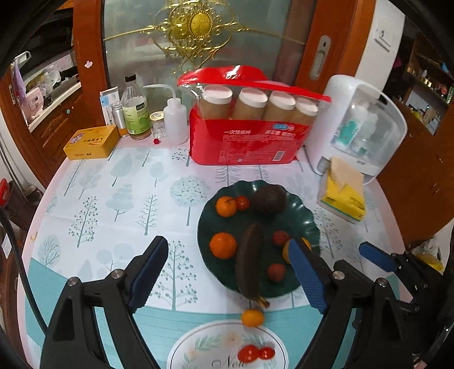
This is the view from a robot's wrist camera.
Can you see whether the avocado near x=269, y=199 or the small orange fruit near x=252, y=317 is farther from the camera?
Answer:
avocado
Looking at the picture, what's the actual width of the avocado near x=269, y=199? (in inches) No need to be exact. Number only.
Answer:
3
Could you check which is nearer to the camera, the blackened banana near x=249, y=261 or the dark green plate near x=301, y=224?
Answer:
blackened banana
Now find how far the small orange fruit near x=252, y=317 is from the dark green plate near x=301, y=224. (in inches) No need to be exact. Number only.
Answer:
8
